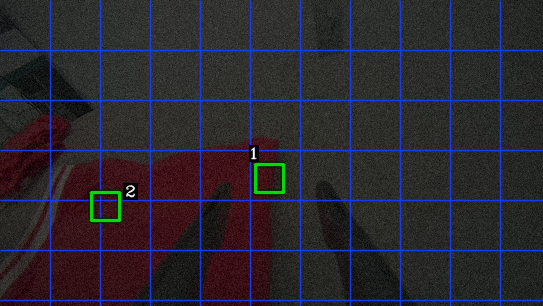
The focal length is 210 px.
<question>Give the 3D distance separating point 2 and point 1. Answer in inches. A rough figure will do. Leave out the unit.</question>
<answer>6</answer>
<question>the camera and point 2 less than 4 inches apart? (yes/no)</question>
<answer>No.</answer>
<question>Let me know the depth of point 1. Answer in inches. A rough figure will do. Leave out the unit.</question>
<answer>6</answer>
